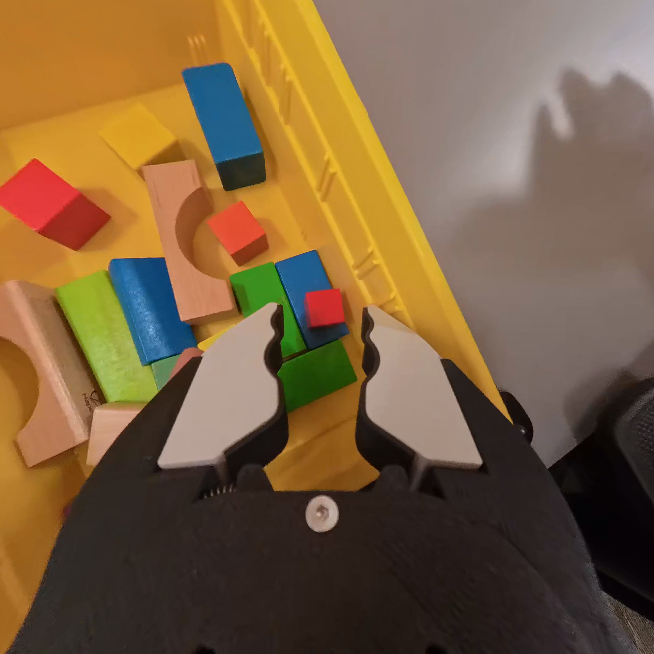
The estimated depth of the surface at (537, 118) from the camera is 241mm.
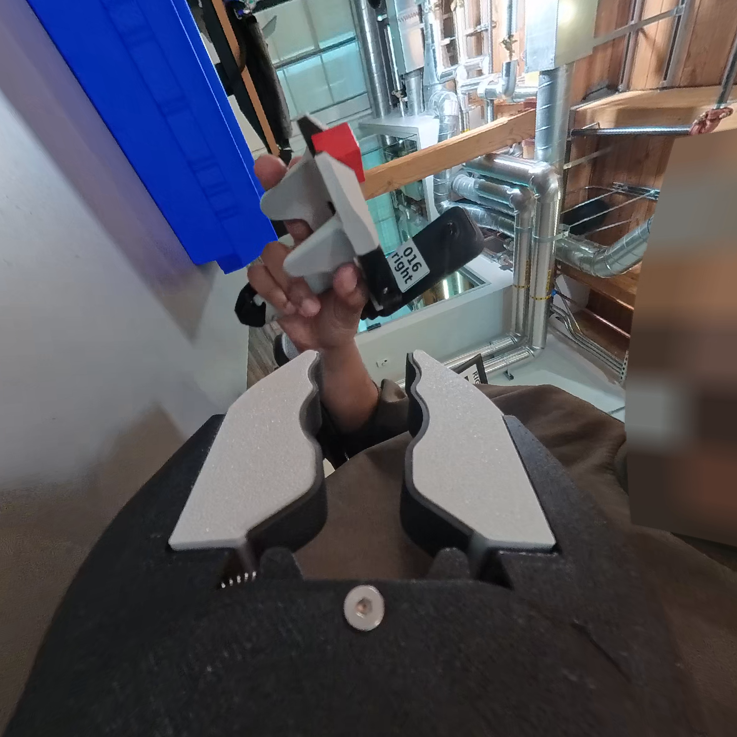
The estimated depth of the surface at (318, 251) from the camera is 200mm.
